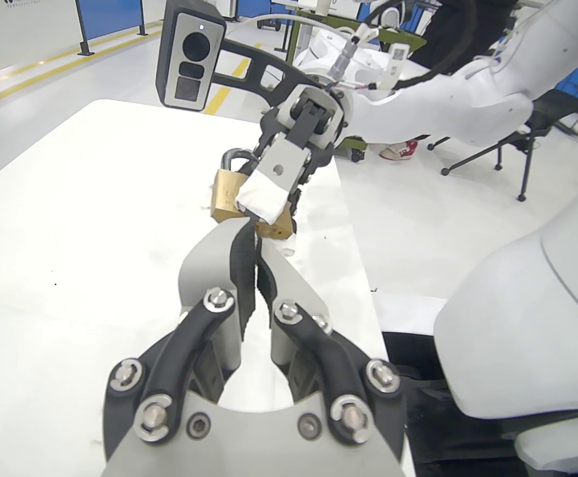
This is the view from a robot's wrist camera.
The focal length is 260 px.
Question: Depth reading at the spot at pixel 0,67? [cm] No need to be exact.
Answer: 165 cm.

Question: In this photo, does the spot at pixel 70,2 lie less than 100 cm from the point the shot was taken from?
Answer: No.

Question: which one closer to camera, the spot at pixel 49,283 or the spot at pixel 392,287?
Answer: The spot at pixel 49,283.

Question: How far off is the spot at pixel 392,287 from the spot at pixel 121,96? [cm] No need to be exact.
Answer: 246 cm.

Question: What's the depth of the spot at pixel 300,129 in this frame? [cm] No need to be exact.
Answer: 14 cm.

Question: distance camera the spot at pixel 219,342
[cm] No need to be exact.
Answer: 8 cm.

Question: 120 cm: is the spot at pixel 121,96 farther than that from the camera?
Answer: Yes.

